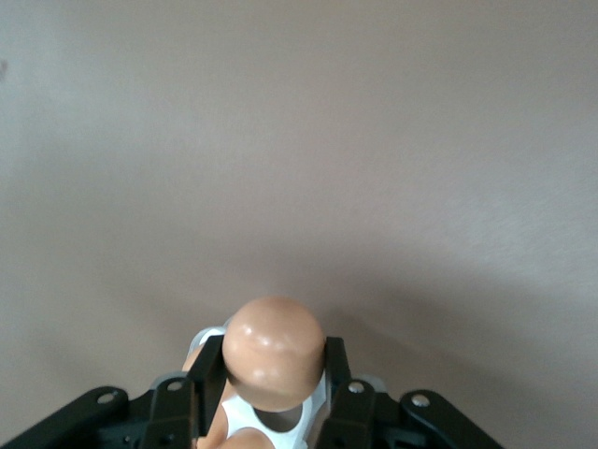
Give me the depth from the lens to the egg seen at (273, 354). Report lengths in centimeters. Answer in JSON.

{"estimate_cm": 13.6}

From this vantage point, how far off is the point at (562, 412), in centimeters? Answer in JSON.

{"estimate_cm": 19.8}

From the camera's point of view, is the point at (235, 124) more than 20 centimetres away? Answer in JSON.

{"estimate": true}

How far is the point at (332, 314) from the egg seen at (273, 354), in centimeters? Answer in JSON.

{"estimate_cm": 13.0}

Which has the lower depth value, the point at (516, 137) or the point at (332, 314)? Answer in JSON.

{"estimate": "point at (516, 137)"}

